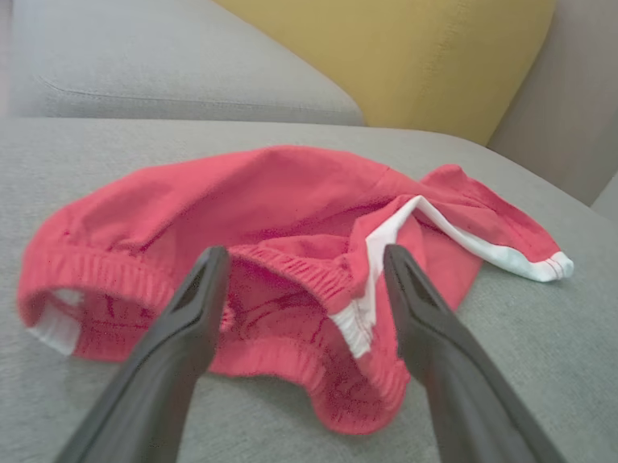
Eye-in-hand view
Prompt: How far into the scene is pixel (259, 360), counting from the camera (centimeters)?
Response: Depth: 16.5 cm.

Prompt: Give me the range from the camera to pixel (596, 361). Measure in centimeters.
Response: Roughly 26.5 cm from the viewpoint.

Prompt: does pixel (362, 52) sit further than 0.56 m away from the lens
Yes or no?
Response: yes

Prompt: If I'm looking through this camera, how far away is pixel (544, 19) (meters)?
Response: Depth: 0.742 m.

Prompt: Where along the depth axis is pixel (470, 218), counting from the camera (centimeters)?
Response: Its depth is about 28.8 cm.

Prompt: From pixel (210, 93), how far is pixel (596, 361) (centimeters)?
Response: Approximately 54.4 cm.

